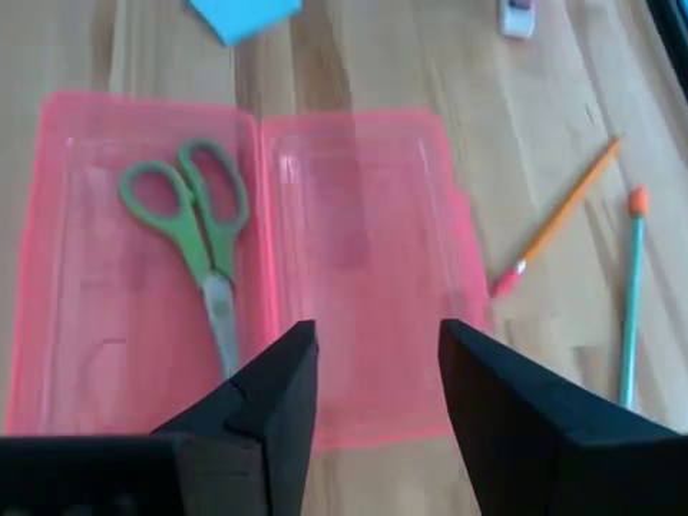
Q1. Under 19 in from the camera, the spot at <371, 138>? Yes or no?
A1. yes

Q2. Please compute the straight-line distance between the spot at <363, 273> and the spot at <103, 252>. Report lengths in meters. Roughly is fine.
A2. 0.17 m

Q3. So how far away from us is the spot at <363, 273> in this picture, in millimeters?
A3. 317 mm

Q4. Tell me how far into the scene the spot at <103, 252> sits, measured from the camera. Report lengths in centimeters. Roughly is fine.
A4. 29 cm

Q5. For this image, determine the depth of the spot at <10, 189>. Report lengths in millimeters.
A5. 290 mm

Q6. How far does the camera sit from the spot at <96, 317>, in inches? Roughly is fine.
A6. 11 in

